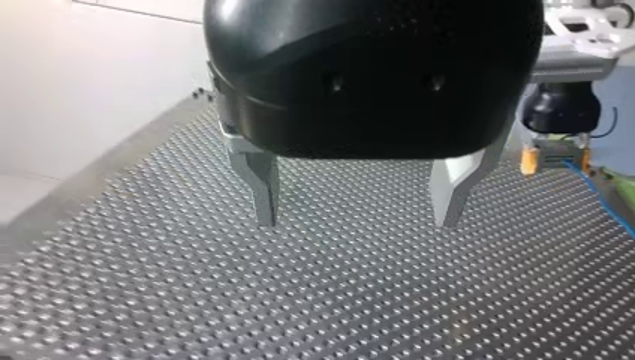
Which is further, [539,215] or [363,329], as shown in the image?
[539,215]

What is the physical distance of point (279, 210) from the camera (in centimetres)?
59.7

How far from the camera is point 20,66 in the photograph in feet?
5.319

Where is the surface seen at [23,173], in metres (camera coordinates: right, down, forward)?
(-1.221, -0.085, 1.861)

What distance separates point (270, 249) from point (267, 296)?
0.246 ft

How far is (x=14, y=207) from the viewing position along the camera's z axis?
1.748m

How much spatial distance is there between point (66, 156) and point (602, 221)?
1.799m

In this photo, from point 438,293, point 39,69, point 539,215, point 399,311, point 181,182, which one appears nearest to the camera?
point 399,311

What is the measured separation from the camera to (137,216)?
54.7cm

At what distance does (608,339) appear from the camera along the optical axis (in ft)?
1.555

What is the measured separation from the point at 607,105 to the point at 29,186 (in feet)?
6.734

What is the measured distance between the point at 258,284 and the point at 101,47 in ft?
4.478

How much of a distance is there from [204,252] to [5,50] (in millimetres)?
1579

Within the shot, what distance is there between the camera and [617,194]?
2.566ft

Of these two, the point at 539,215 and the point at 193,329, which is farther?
the point at 539,215

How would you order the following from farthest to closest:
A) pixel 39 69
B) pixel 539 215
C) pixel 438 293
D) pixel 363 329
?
pixel 39 69 > pixel 539 215 > pixel 438 293 > pixel 363 329

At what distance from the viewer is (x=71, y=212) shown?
536 mm

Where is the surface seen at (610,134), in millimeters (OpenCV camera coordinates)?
(653, -136, 1036)

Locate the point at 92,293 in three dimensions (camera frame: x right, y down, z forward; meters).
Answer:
(-0.220, 0.094, 0.436)

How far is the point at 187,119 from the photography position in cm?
80.9

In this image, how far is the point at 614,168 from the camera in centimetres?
88.4

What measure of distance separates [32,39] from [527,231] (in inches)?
66.02

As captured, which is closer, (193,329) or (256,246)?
(193,329)
